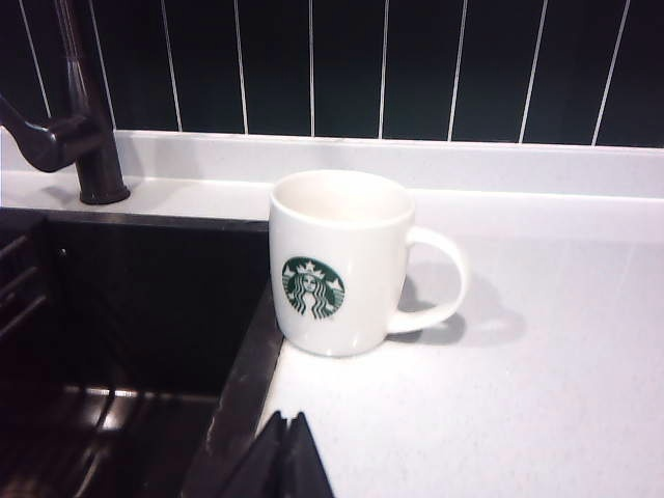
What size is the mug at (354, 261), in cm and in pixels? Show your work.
Real size ~ 11.1 cm
Opposite edges: (271, 266), (464, 256)
Size in pixels = sqrt((464 - 271)**2 + (266 - 256)**2) = 193 px
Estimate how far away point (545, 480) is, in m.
0.216
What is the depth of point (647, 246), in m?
0.428
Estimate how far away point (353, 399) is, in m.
0.259
